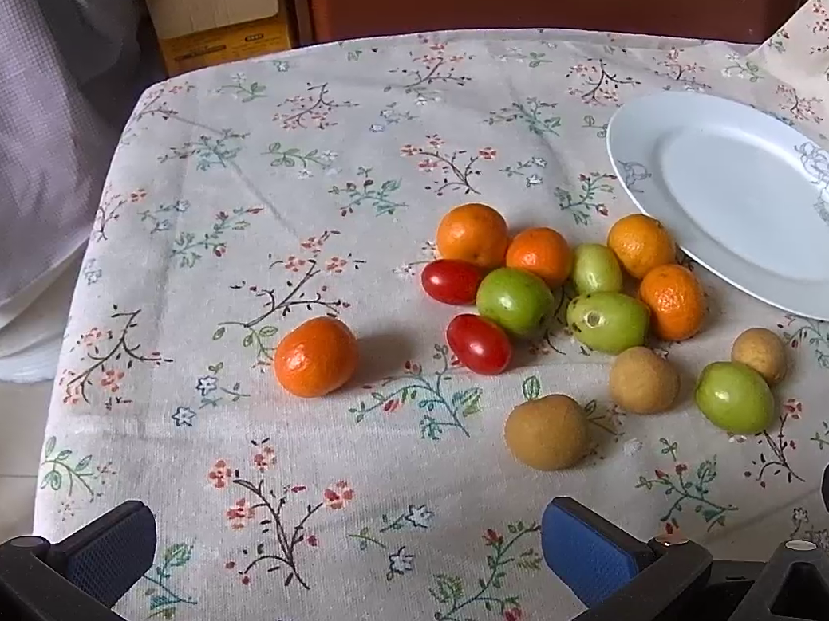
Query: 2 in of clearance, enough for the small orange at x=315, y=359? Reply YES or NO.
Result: YES
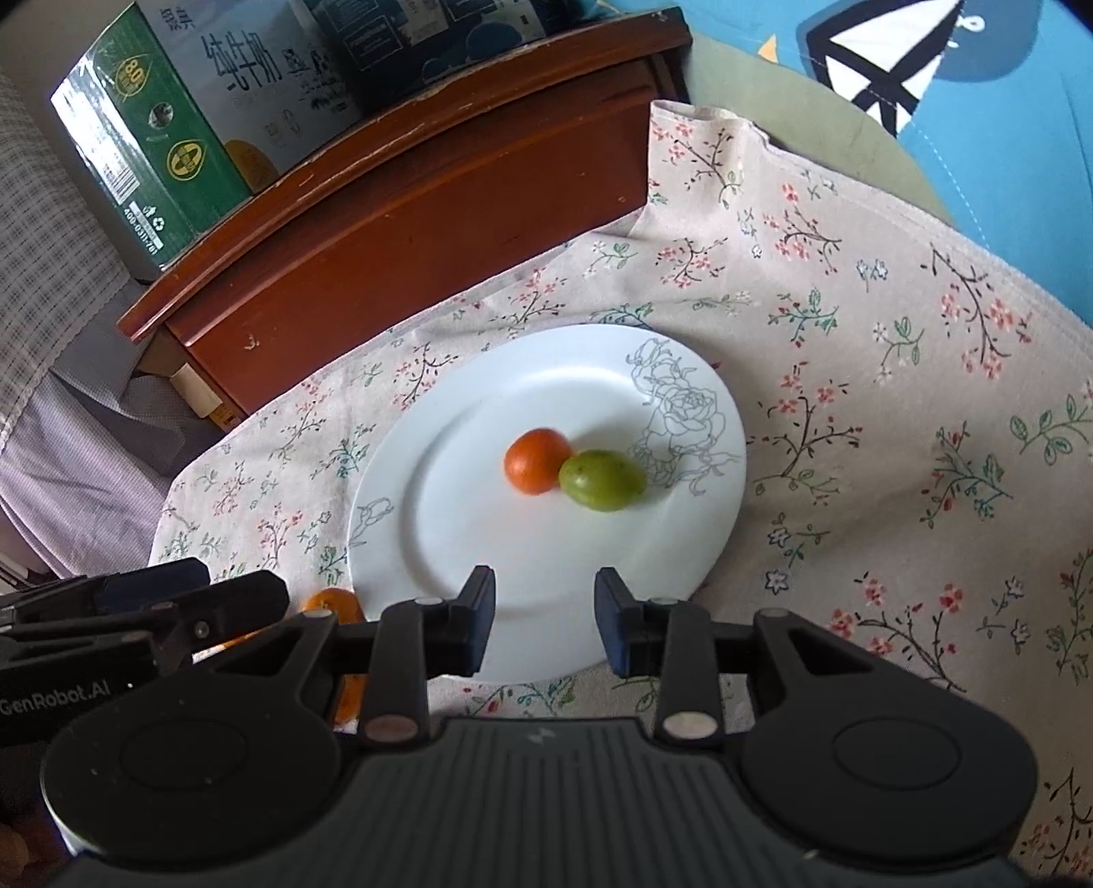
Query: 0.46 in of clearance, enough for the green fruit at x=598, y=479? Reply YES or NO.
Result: NO
